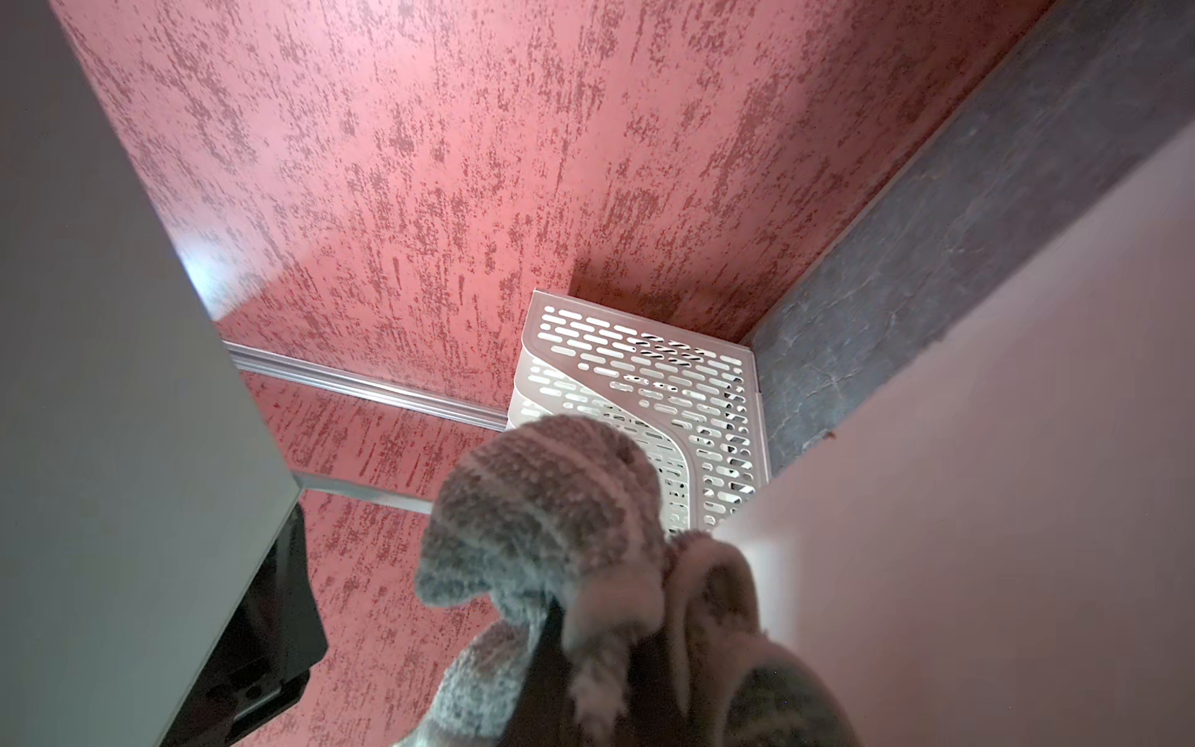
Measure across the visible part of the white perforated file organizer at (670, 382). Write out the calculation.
Real size ~ 28.8 cm
Opposite edges: (515, 383), (766, 455)
Apparent size = sqrt((766 - 515)**2 + (455 - 383)**2) = 261 px
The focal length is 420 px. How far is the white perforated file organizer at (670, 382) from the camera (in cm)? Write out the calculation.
Distance = focal length * real size / apparent size = 420 * 28.8 / 261 = 46.3 cm
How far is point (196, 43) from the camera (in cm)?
36.5
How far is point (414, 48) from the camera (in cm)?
34.7
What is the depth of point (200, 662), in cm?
13.2
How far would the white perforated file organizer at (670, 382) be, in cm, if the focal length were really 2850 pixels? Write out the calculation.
Distance = focal length * real size / apparent size = 2850 * 28.8 / 261 = 314.5 cm
